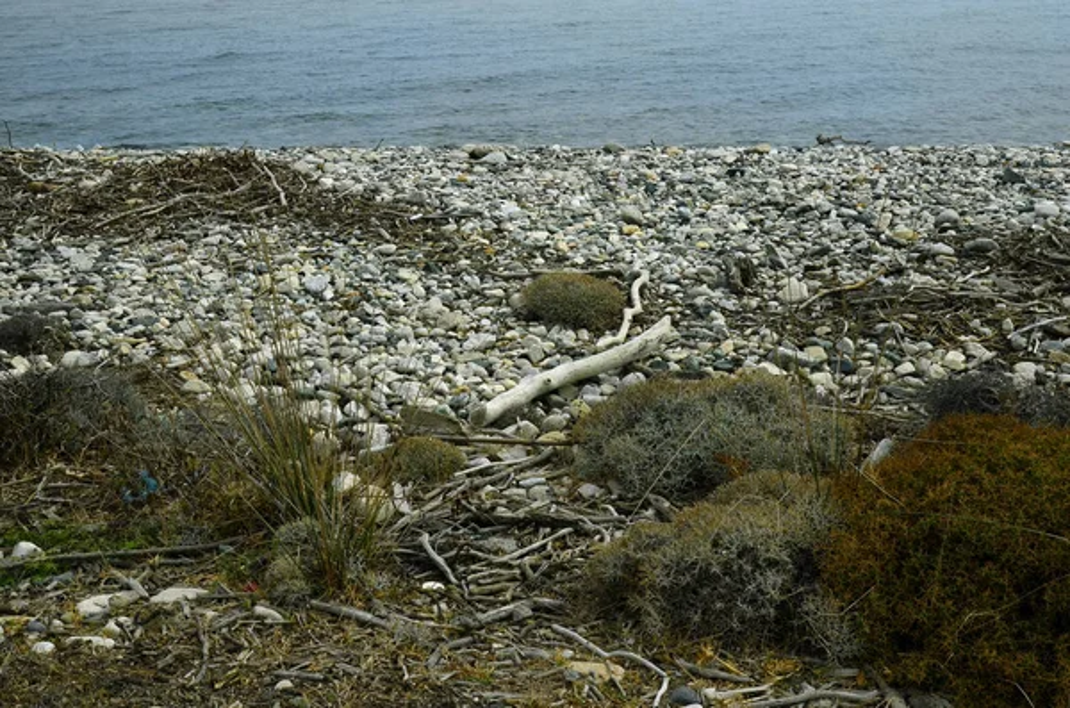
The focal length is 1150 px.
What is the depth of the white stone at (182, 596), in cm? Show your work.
Endpoints: (149, 601), (207, 590)
True size ≈ 25.1 cm
Size in the image = √((207 − 149)² + (601 − 590)²) = 59 px
Distance = focal length × true size ÷ size in the image = 1150 × 25.1 ÷ 59 = 489.2 cm
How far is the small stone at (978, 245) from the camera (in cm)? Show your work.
Endpoints: (962, 247), (998, 245)
True size ≈ 33.3 cm
Size in the image = √((998 − 962)² + (247 − 245)²) = 36 px
Distance = focal length × true size ÷ size in the image = 1150 × 33.3 ÷ 36 = 1063.8 cm
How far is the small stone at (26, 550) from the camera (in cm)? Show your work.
Endpoints: (9, 554), (42, 550)
True size ≈ 15.1 cm
Size in the image = √((42 − 9)² + (554 − 550)²) = 33 px
Distance = focal length × true size ÷ size in the image = 1150 × 15.1 ÷ 33 = 526.2 cm
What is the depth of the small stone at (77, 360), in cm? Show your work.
Endpoints: (59, 360), (100, 357)
True size ≈ 28.8 cm
Size in the image = √((100 − 59)² + (360 − 357)²) = 41 px
Distance = focal length × true size ÷ size in the image = 1150 × 28.8 ÷ 41 = 807.8 cm
